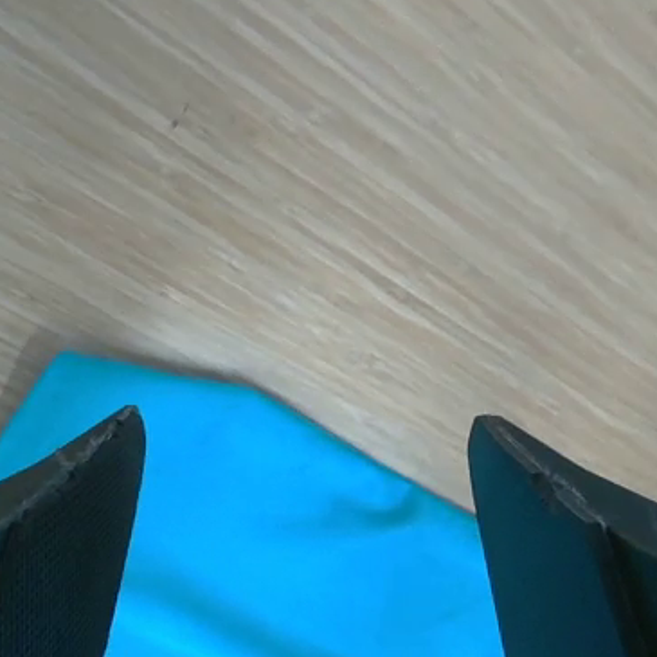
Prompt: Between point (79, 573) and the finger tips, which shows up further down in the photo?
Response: point (79, 573)

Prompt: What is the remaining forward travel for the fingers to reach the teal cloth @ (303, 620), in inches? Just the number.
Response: 1.2

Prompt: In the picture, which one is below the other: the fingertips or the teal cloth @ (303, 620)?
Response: the teal cloth @ (303, 620)

